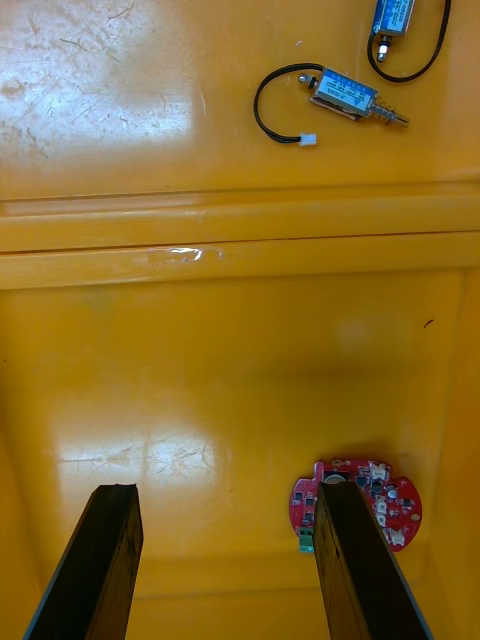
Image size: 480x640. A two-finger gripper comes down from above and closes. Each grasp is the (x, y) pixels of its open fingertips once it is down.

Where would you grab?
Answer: [[339, 137], [367, 66]]

